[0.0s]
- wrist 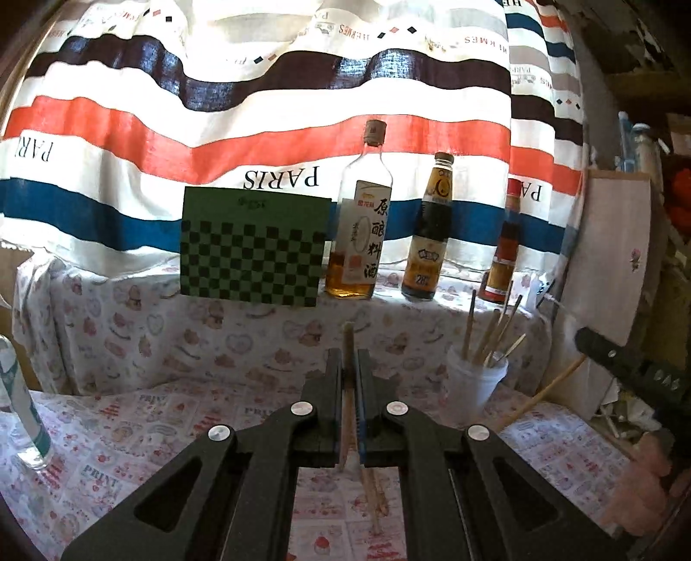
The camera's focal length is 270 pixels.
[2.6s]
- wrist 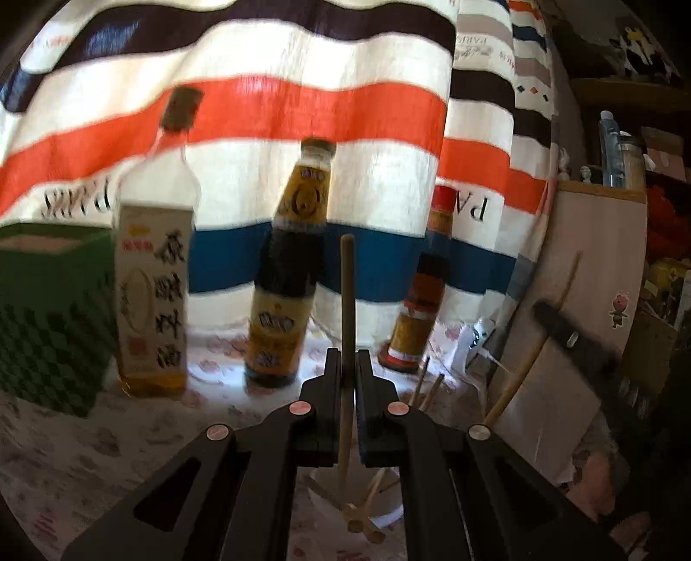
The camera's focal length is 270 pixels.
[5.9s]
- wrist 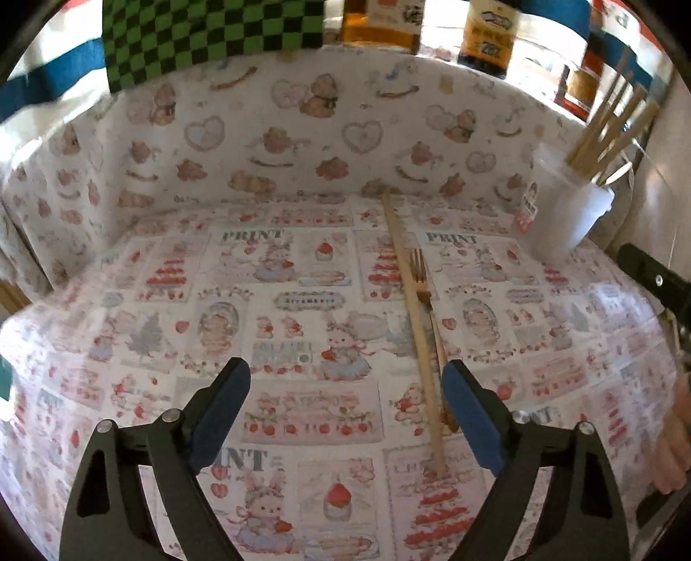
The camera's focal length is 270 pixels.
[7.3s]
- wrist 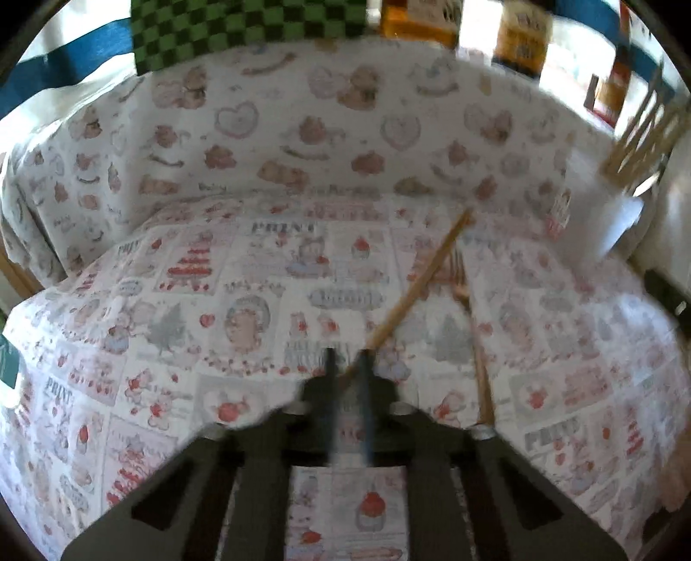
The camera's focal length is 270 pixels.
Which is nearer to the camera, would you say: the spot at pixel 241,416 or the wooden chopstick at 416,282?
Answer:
The spot at pixel 241,416.
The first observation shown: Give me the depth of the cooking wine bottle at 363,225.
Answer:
339 mm.
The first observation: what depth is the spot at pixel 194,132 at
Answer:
306 mm.
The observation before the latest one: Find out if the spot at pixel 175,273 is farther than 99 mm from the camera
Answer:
Yes.
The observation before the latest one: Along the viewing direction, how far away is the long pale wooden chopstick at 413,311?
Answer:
167 mm.
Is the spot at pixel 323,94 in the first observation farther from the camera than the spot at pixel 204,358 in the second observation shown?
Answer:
Yes.
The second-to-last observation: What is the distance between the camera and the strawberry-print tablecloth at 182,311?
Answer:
156 mm.
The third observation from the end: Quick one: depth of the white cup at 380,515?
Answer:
163 mm.
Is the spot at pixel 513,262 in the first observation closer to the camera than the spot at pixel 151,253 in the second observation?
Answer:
No.
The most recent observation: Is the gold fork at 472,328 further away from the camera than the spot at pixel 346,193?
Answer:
No.
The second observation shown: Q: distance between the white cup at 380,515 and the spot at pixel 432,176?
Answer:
308 mm.
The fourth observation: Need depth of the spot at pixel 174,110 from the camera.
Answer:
147 mm.
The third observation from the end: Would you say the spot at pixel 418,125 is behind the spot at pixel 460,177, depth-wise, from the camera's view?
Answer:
No.
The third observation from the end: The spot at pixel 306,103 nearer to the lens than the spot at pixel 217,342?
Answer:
Yes.
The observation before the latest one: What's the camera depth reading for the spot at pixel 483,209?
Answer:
263 mm.
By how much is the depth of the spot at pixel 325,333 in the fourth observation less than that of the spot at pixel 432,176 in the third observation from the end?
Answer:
75 mm.
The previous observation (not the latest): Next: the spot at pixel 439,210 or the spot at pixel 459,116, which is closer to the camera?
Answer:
The spot at pixel 459,116.
